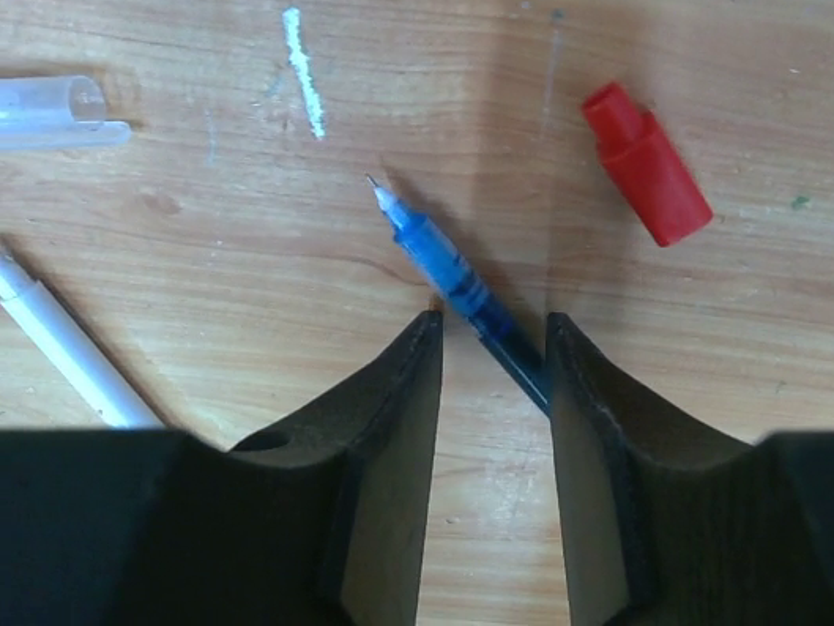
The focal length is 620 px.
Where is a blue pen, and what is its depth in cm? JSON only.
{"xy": [420, 238], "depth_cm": 13.3}
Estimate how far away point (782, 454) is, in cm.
3.3
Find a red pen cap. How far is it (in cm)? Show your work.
Pixel: (637, 153)
Endpoints: (598, 93), (688, 234)
Size in the image = √((688 − 598)² + (234 − 93)²) = 167 px
Actual size ≈ 3.4 cm
Depth = focal length × actual size / size in the image = 620 × 3.4 / 167 = 12.6 cm
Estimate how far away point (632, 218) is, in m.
0.14
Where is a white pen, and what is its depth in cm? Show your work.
Pixel: (27, 301)
Endpoints: (50, 362), (84, 333)
Size in the image = √((84 − 50)² + (362 − 333)²) = 45 px
Actual size ≈ 1.1 cm
Depth = focal length × actual size / size in the image = 620 × 1.1 / 45 = 15.2 cm
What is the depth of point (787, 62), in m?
0.12
